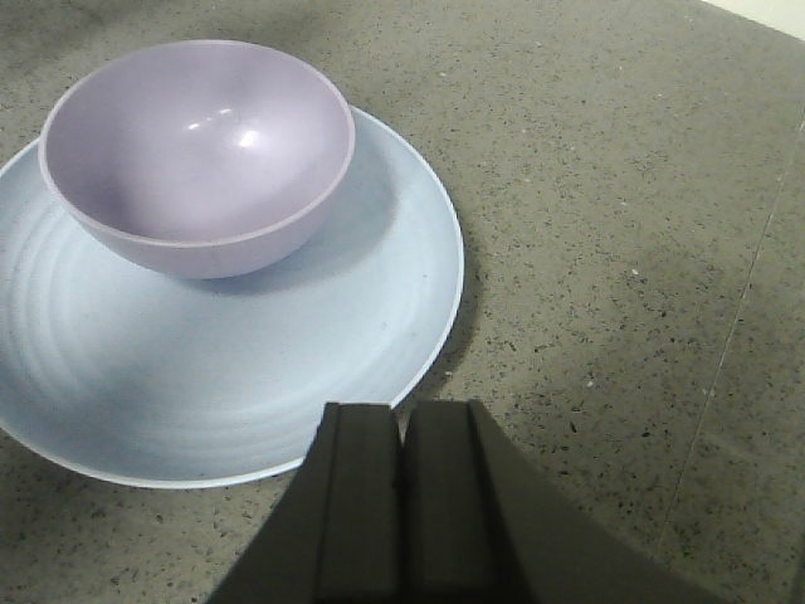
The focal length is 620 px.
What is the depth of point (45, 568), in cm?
22.8
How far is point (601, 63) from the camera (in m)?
0.45
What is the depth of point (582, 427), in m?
0.28
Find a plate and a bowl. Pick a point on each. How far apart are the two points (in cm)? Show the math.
Plate: at (144, 378), depth ~ 26.7 cm
Bowl: at (196, 154), depth ~ 33.7 cm
Offset across the image ~ 11.0 cm
Depth offset = 33.7 - 26.7 = 7.0 cm
Straight-line distance = sqrt(offset across the image**2 + depth offset**2) = sqrt(11.0**2 + 7.0**2) = 13.0 cm
